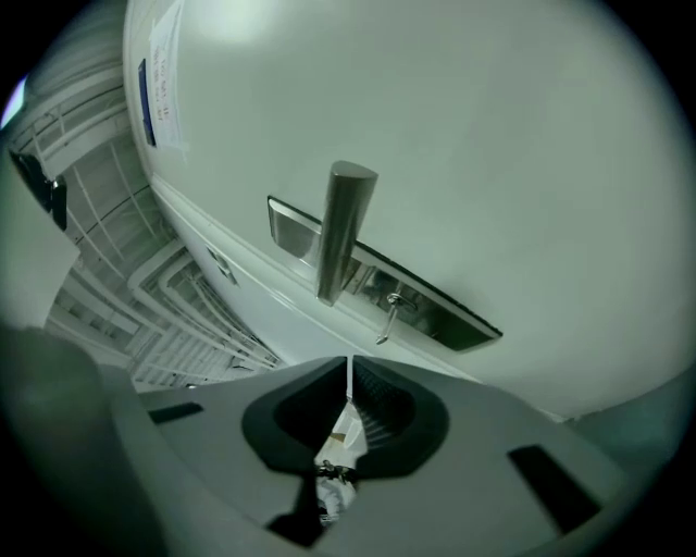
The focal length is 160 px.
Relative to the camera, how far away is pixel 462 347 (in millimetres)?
180

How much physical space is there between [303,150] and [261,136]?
2.27 inches

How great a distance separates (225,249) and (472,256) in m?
0.46

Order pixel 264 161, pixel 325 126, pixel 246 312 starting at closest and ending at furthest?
1. pixel 325 126
2. pixel 264 161
3. pixel 246 312

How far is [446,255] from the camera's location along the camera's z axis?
125 mm

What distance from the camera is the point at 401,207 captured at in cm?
11.8

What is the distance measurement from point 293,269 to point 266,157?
17.1 centimetres

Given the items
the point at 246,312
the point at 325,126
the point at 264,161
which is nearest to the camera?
the point at 325,126

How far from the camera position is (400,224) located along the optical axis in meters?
0.13

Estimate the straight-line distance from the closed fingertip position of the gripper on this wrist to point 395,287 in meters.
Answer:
0.09

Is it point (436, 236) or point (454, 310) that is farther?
point (454, 310)

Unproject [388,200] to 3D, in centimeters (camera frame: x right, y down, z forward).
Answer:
(3.1, -6.0, 11.9)

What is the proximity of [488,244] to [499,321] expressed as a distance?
98mm

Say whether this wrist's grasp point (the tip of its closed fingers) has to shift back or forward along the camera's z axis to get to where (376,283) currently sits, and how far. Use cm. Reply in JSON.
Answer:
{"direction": "forward", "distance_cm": 6.8}

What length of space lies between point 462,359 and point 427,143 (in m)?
0.29

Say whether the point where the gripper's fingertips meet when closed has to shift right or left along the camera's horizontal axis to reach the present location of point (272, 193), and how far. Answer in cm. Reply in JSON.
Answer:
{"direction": "left", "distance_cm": 8.3}

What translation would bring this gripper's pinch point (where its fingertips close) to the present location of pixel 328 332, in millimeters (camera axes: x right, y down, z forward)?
(-35, 61, 221)

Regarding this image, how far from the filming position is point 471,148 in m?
0.07

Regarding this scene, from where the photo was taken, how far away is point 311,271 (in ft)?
0.79

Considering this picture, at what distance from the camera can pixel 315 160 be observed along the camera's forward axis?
12.2 centimetres

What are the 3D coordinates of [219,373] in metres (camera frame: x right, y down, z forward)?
(-2.406, 1.787, 2.301)

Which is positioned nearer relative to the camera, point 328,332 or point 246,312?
point 328,332

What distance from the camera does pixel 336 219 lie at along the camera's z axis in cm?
7.9

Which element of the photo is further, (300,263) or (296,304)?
(296,304)

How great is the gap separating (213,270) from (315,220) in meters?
0.90

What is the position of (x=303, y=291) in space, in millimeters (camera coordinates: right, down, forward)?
(-83, 25, 294)

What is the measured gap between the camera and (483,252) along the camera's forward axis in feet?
0.35
